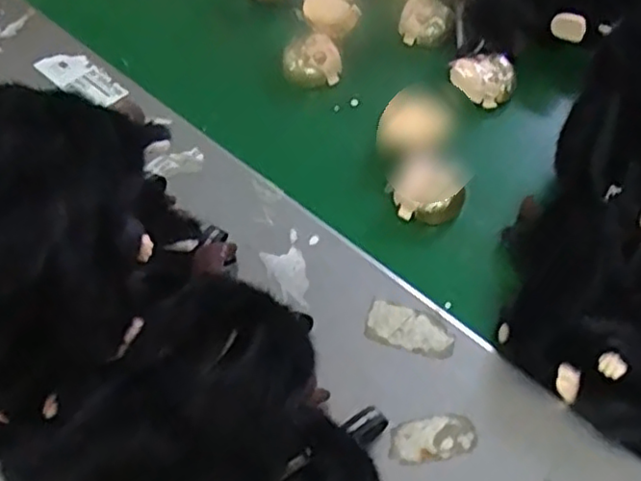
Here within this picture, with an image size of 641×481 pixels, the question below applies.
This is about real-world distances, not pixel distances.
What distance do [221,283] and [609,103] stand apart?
258 mm

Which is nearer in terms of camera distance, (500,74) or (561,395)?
(561,395)

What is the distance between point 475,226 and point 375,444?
17.6 centimetres

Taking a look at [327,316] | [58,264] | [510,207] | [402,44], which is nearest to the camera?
[58,264]

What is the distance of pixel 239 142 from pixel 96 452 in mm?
294

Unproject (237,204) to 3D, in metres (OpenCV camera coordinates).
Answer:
(-0.052, -0.023, 0.416)

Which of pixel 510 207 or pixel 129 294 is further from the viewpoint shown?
pixel 510 207

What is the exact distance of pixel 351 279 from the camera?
38.1 centimetres

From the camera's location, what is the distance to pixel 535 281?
0.382 meters

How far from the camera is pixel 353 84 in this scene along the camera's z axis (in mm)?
522

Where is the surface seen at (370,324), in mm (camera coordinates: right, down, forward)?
(27, 46, 364)

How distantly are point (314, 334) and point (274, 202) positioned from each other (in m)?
0.099

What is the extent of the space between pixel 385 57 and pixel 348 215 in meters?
0.165

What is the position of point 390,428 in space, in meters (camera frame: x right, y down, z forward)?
(0.034, 0.093, 0.328)

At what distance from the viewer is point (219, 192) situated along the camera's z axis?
0.422m

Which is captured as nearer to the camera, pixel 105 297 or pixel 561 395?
pixel 105 297

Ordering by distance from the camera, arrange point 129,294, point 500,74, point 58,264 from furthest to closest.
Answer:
point 500,74, point 129,294, point 58,264

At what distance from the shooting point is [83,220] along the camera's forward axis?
27.5 centimetres

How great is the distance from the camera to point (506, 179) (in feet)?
1.506

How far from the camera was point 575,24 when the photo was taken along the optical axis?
50.4cm

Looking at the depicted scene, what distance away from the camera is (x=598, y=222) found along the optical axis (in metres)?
0.375

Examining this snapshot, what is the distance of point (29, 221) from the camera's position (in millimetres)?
260
